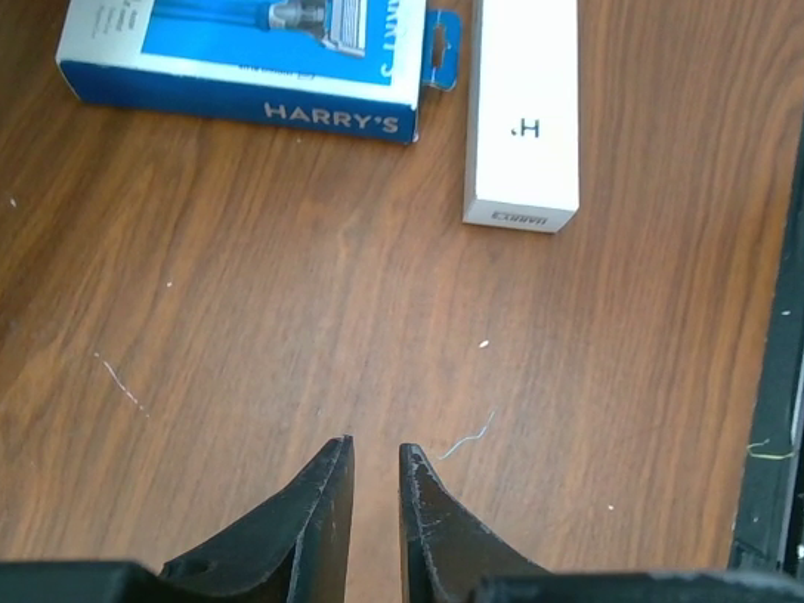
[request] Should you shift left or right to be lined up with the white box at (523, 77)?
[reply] right
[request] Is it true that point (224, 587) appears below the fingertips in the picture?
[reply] yes
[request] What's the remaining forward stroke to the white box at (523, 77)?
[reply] 251 millimetres
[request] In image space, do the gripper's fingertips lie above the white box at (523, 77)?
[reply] no
